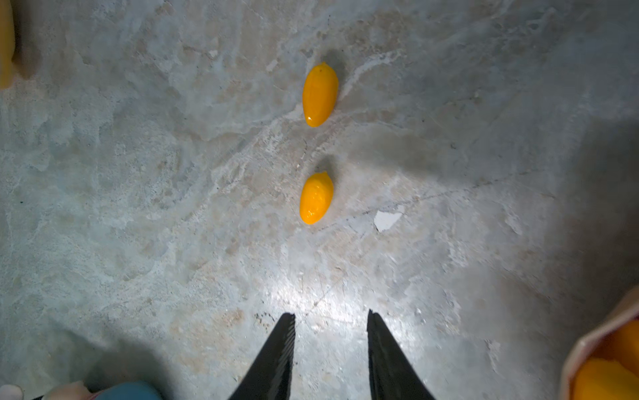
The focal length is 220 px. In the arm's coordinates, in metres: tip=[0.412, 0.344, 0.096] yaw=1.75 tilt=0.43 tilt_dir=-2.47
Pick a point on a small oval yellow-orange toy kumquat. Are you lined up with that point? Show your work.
Small oval yellow-orange toy kumquat: at (316, 197)
Where the gripper would land: (349, 255)
Gap right in the picture: about -0.021 m
Gap up in the picture: about 0.045 m
Picture right, in the arm's axes = (cos(yaw), sin(yaw)) = (cos(1.75), sin(1.75)) = (-0.178, 0.984)
Picture up, in the arm's axes = (-sin(yaw), cos(yaw)) = (-0.984, -0.178)
Move = gap right * picture right + gap up * picture up = -0.021 * (-0.178, 0.984) + 0.045 * (-0.984, -0.178) = (-0.041, -0.029) m
Goal = tip + move = (0.412, 0.344) + (-0.041, -0.029) = (0.371, 0.315) m
Length of the move = sqrt((-0.041)^2 + (-0.029)^2) = 0.050 m
Lined up (within 0.02 m)? 0.050 >= 0.02, so no
